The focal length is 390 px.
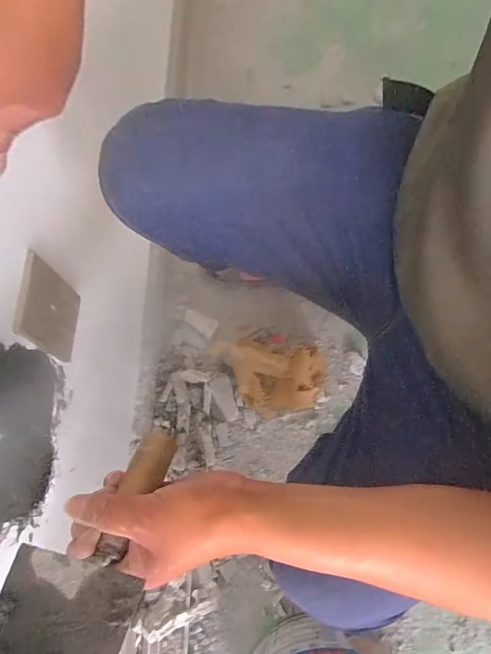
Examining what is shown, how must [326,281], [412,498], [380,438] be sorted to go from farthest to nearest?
[326,281], [380,438], [412,498]

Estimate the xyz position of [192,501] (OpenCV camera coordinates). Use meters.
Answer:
(-0.035, 0.120, 0.242)

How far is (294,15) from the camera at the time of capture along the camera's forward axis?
1.11m

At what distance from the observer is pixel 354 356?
2.404 ft

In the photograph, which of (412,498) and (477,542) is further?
(412,498)

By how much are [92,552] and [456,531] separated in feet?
0.83

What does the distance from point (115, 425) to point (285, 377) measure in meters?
0.30

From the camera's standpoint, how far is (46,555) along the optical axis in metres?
0.22

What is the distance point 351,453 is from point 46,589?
271 millimetres

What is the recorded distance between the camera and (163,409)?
0.71 metres

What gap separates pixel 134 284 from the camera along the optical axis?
696 mm

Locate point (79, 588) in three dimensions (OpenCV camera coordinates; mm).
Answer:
(-97, 156, 206)

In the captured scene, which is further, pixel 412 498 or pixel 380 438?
pixel 380 438

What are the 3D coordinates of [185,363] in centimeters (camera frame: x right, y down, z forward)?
(-11.1, 8.5, 75.8)

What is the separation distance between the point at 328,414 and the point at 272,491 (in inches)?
18.12

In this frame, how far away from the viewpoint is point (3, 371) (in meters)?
0.38

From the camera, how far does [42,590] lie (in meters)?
0.21

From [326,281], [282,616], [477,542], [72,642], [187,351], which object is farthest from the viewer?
[187,351]

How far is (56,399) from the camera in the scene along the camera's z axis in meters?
0.46

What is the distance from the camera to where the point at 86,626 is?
19.6cm

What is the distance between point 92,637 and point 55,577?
4.1 centimetres

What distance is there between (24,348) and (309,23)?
1.06 metres

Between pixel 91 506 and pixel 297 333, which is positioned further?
pixel 297 333
